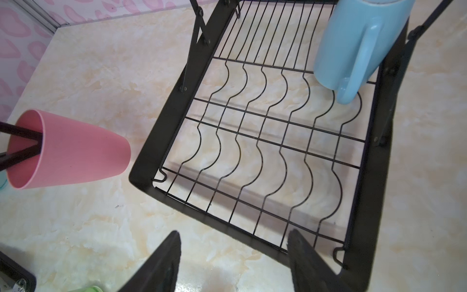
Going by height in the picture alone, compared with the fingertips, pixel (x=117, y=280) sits lower.
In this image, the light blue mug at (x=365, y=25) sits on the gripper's right.
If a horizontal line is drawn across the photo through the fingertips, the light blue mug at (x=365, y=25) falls above it.
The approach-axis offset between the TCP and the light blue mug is 140 mm.
